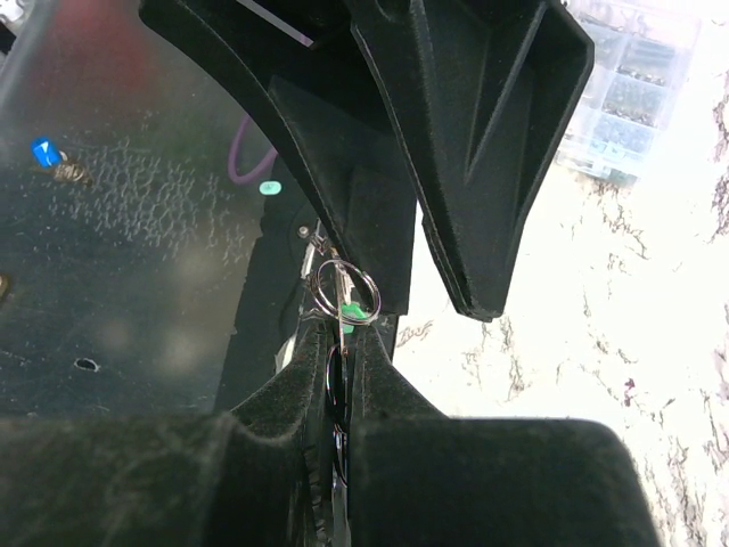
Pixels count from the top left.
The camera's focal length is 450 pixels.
The point at (539, 181) is it farther from camera than the point at (112, 244)? no
The point at (684, 332) is it farther from camera than the point at (301, 357)? yes
The point at (193, 248) is it farther from camera than the point at (280, 58)? yes
